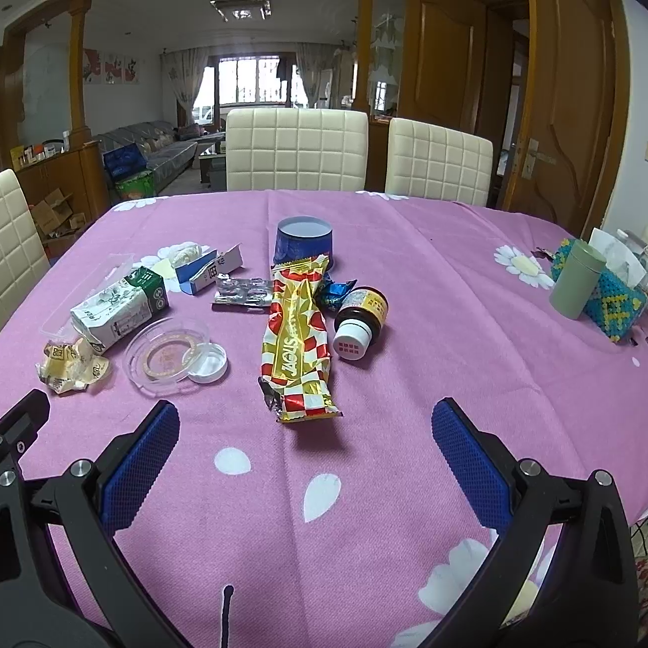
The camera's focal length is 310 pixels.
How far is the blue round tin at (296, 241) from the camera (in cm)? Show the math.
Actual span ≈ 7.1 cm
Endpoints: (276, 240), (332, 243)
Span in pixels = √((332 − 276)² + (243 − 240)²) = 56 px
Depth = focal length × actual span ÷ span in pixels = 310 × 7.1 ÷ 56 = 39.3 cm
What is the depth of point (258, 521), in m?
0.167
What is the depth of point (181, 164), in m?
3.546
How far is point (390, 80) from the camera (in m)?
1.594
